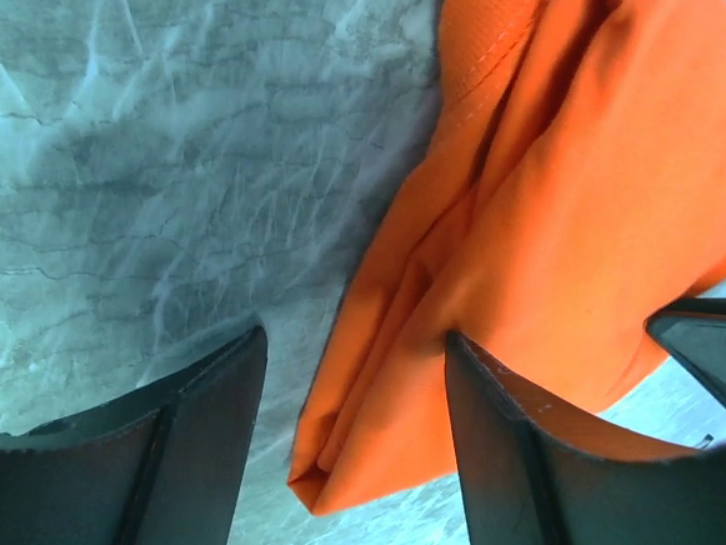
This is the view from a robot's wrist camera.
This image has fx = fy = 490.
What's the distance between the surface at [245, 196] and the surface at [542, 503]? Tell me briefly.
Close to 0.092 m.
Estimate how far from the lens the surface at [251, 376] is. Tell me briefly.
I'd estimate 0.138 m.
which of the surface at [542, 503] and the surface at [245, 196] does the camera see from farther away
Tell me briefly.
Farther: the surface at [245, 196]
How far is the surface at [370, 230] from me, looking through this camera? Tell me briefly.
0.147 m from the camera.
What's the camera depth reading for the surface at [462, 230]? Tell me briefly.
The camera is 0.142 m from the surface at [462, 230].
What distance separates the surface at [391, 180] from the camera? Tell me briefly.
Around 0.140 m.
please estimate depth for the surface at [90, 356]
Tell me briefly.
Its depth is about 0.127 m.
